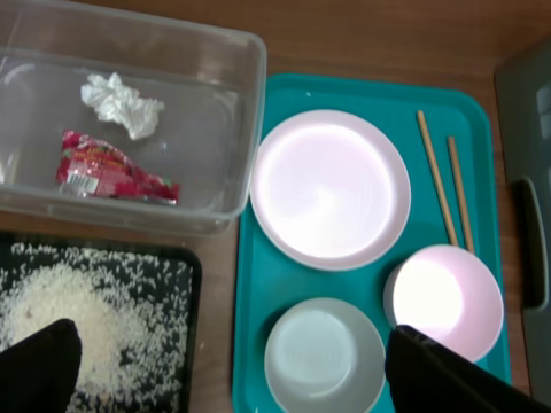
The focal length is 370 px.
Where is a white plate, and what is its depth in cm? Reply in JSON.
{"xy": [330, 195], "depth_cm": 43.5}
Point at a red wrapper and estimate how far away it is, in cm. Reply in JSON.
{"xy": [98, 171], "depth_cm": 39.9}
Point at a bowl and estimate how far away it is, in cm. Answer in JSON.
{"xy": [442, 297], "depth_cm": 41.4}
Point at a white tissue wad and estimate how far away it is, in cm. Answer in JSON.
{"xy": [115, 101], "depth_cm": 38.8}
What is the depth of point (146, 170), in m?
0.427
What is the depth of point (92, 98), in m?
0.392
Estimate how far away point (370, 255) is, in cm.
41.1
